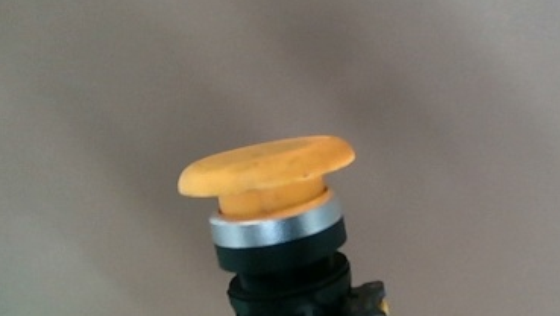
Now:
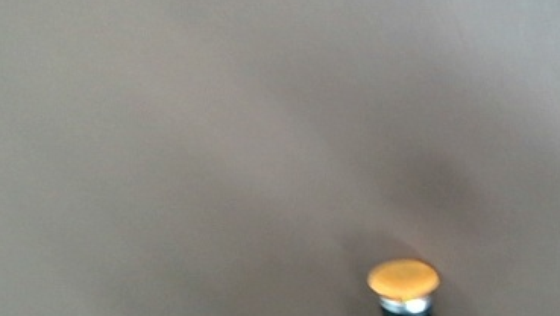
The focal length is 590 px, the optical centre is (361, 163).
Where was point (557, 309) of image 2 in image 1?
[469, 235]
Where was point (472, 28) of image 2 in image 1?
[447, 28]
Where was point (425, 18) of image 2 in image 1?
[414, 15]
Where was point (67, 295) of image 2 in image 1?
[80, 181]
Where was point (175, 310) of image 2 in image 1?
[175, 204]
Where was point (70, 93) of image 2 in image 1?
[104, 17]
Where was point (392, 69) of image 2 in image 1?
[381, 47]
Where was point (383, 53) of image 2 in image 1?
[376, 35]
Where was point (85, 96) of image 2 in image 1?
[118, 22]
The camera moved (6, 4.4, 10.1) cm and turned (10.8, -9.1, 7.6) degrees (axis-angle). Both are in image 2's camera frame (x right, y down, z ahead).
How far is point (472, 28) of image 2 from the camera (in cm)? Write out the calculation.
Match in image 1: (447, 28)
Lens distortion: small
Without the rotation = (447, 28) rotated by (-10.8, 9.1, -7.6) degrees = (530, 122)
Disparity in y = 122 - 28 = 94 px
Pixels from centre = 122 - 163 = -41 px
Depth = (focal length * move down - pixels from centre * move ahead) / disparity = (590 * 4.4 - (-41) * 10.1) / 94 = (2596 - (-414.1)) / 94 = 3010.1 / 94 = 32.0 cm
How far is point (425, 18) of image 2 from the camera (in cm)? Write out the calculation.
Match in image 1: (414, 15)
Lens distortion: small
Without the rotation = (414, 15) rotated by (-10.8, 9.1, -7.6) degrees = (495, 115)
Disparity in y = 115 - 18 = 97 px
Pixels from centre = 115 - 163 = -48 px
Depth = (focal length * move down - pixels from centre * move ahead) / disparity = (590 * 4.4 - (-48) * 10.1) / 97 = (2596 - (-484.8)) / 97 = 3080.8 / 97 = 31.8 cm
